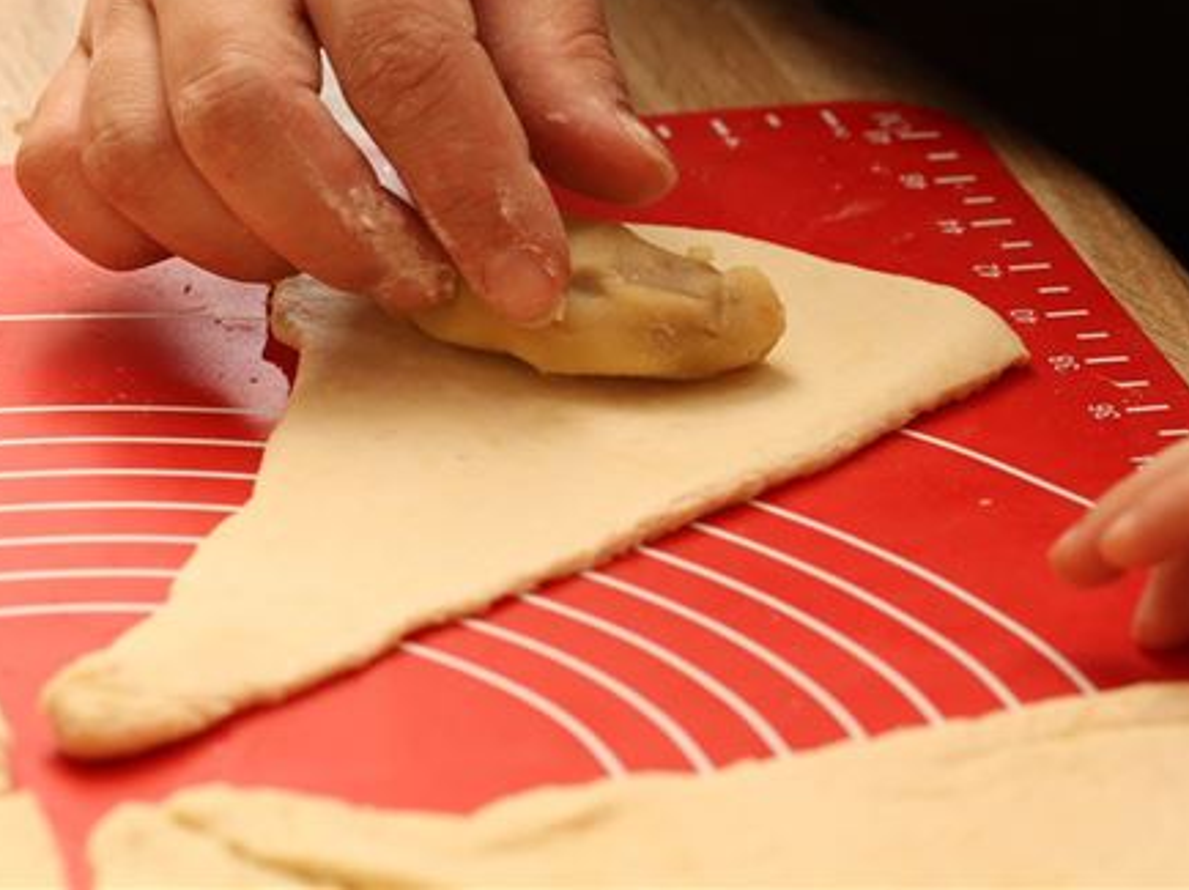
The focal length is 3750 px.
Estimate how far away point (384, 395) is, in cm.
60.9
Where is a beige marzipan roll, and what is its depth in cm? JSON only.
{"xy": [631, 313], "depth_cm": 60.5}
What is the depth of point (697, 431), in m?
0.60
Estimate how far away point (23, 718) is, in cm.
54.4
